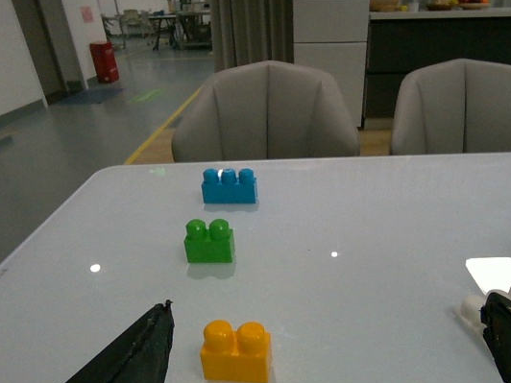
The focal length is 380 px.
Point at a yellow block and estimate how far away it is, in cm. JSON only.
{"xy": [236, 350], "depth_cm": 35.7}
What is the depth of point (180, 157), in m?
1.030
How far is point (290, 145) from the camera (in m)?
1.041
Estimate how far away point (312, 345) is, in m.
0.412
